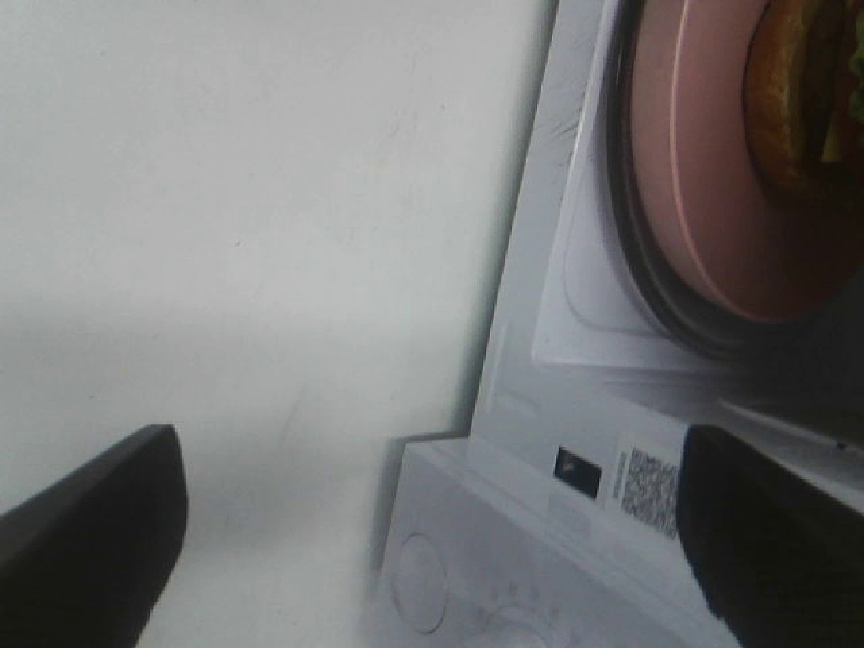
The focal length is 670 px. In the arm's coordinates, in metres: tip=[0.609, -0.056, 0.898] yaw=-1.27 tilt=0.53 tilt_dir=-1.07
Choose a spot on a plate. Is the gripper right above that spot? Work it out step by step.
Plate: pixel (702, 162)
Where the gripper would land: (213, 287)
Error right in the image ~ 0.189 m
Error up in the image ~ 0.044 m
Image right, in the arm's axes = (cos(yaw), sin(yaw)) = (cos(-1.27), sin(-1.27)) = (0.296, -0.955)
Image up, in the arm's axes = (-sin(yaw), cos(yaw)) = (0.955, 0.296)
Move = error right * image right + error up * image up = 0.189 * (0.296, -0.955) + 0.044 * (0.955, 0.296) = (0.098, -0.167) m
Target = tip + move = (0.609, -0.056) + (0.098, -0.167) = (0.707, -0.223) m
Length of the move = sqrt(0.098**2 + (-0.167)**2) = 0.194 m
Lined up (within 0.02 m)? 0.194 >= 0.02, so no
